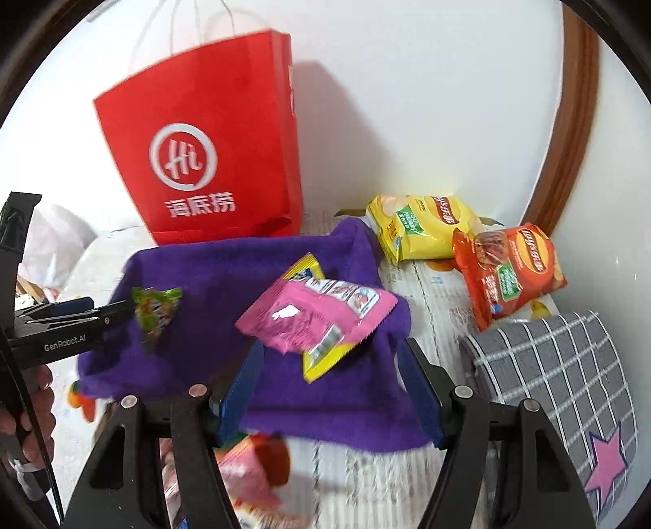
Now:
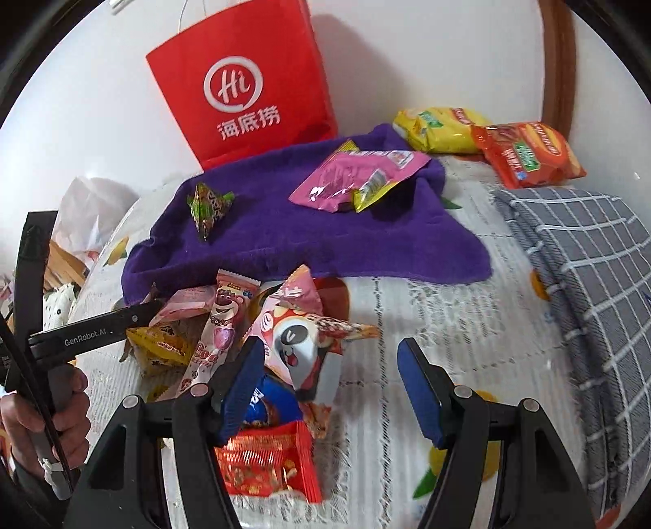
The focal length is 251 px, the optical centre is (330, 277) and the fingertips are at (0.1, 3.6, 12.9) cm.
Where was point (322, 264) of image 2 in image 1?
[266, 424]
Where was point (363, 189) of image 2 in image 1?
[313, 353]
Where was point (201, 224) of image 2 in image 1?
[147, 335]
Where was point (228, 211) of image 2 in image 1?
[175, 315]
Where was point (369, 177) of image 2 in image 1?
[322, 338]
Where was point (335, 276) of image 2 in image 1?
[279, 434]
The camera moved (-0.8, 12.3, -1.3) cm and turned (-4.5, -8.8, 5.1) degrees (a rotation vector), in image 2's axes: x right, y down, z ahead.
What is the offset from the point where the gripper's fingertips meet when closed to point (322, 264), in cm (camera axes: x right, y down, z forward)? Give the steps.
Match in image 1: (266, 424)
Lens distortion: too large to triangulate
Depth ≈ 19.7 cm
Right of the camera = (x − centre x) × depth ÷ focal length = (322 − 330) × 19.7 ÷ 251 = -0.6 cm
Down from the camera = (y − centre y) × depth ÷ focal length = (264 − 277) × 19.7 ÷ 251 = -1.0 cm
From the fingertips = (right, down, depth) − fingertips = (-0.6, -1.0, 19.7) − (0.1, 3.6, 12.9) = (-0.7, -4.6, 6.8) cm
Between the fingers? no
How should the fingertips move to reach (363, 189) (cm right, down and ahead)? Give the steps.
Match in image 1: (313, 353)
Lens distortion: small
Without the rotation = (313, 353) rotated by (4.5, 8.8, -5.1) degrees = (357, 332)
Shift in y = 332 − 189 = 143 px
Pixels from centre = 332 − 277 = 55 px
Depth = (focal length × move down − pixels from centre × move ahead) ÷ shift = (251 × 12.3 − 55 × (-1.3)) ÷ 143 = (3087.3 − (-71.5)) ÷ 143 = 3158.8 ÷ 143 = 22.1 cm
Right of the camera ≈ 3.1 cm
Down from the camera ≈ -8.2 cm
From the fingertips = (right, down, depth) − fingertips = (3.1, -8.2, 22.1) − (0.1, 3.6, 12.9) = (3.0, -11.8, 9.2) cm
Between the fingers? no
